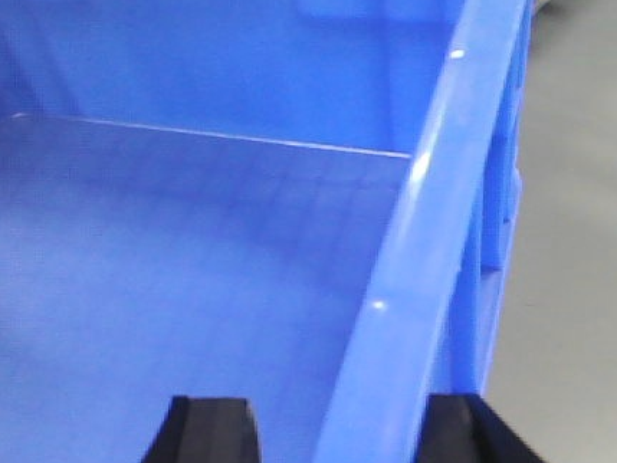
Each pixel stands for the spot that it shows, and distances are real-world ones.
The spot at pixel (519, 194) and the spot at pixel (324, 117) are 11.2 in apart.
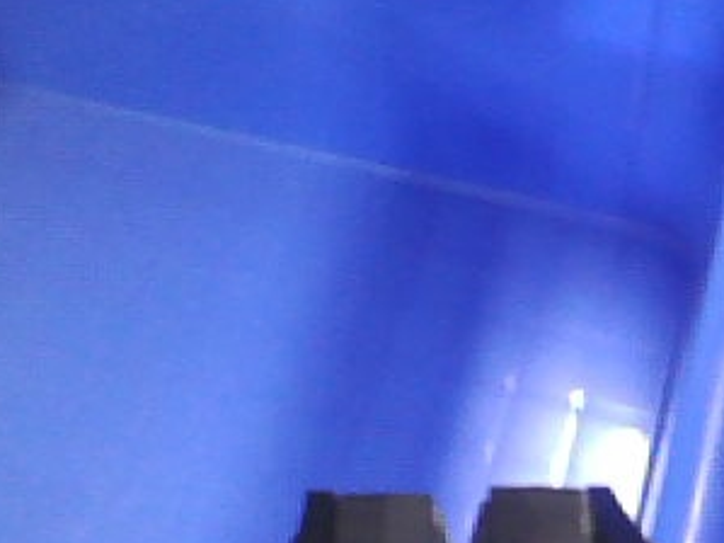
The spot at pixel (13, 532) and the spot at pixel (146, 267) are 3.6 in apart.
